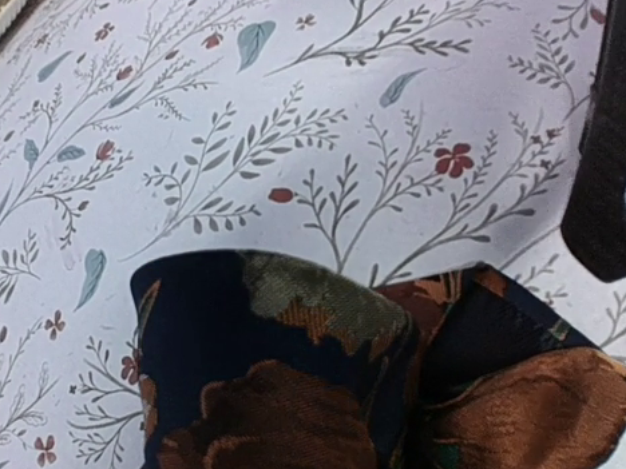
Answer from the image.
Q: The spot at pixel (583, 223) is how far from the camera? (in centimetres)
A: The spot at pixel (583, 223) sits about 7.7 centimetres away.
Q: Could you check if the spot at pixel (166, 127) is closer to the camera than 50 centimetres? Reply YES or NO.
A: YES
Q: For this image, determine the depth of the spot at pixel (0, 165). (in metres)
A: Approximately 0.235 metres.
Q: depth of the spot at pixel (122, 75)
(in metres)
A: Around 0.226 metres.
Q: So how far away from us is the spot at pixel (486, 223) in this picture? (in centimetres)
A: Around 13.9 centimetres.
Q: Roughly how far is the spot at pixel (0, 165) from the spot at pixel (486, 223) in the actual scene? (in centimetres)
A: That's roughly 26.9 centimetres.
